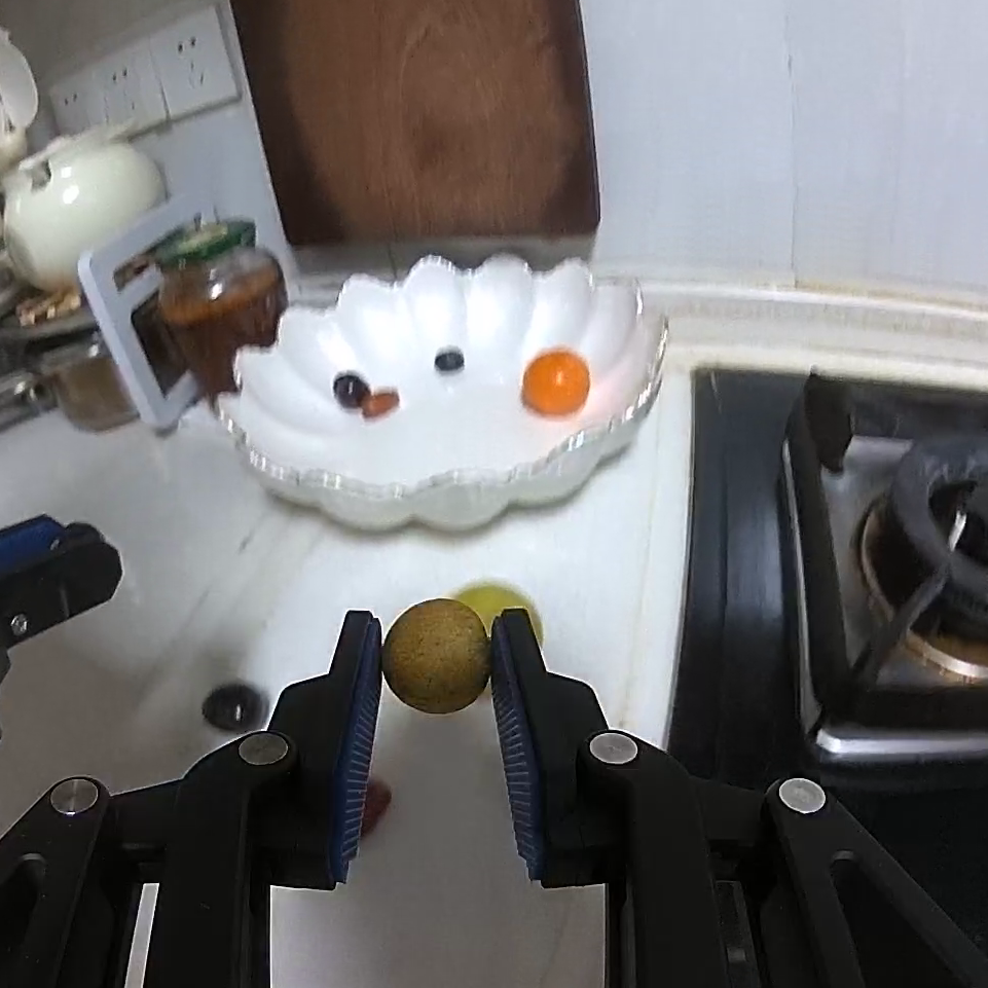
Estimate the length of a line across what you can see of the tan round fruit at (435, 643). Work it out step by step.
Real span ≈ 2.2 cm
Opposite edges: (435, 599), (435, 714)
Span in pixels = 714 − 599 = 115 px
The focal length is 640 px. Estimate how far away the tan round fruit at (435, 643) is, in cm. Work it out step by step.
Distance = focal length × real span ÷ span in pixels = 640 × 2.2 ÷ 115 = 12.2 cm
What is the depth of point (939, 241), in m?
0.353
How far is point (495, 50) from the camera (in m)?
0.371
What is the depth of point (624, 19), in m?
0.350
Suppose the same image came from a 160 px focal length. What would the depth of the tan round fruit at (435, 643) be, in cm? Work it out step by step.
Distance = focal length × real span ÷ span in pixels = 160 × 2.2 ÷ 115 = 3.1 cm
